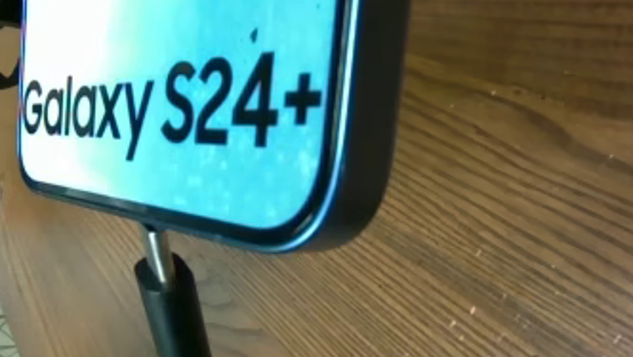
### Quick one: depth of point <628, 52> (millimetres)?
Approx. 232 mm.

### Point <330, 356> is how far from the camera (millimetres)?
Approx. 302 mm.

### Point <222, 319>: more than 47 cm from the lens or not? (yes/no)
No.

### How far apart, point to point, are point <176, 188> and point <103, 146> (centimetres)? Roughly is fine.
Approx. 2 cm.

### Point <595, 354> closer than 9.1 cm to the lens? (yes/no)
No.

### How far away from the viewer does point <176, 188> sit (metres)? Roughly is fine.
Approx. 0.07 m.

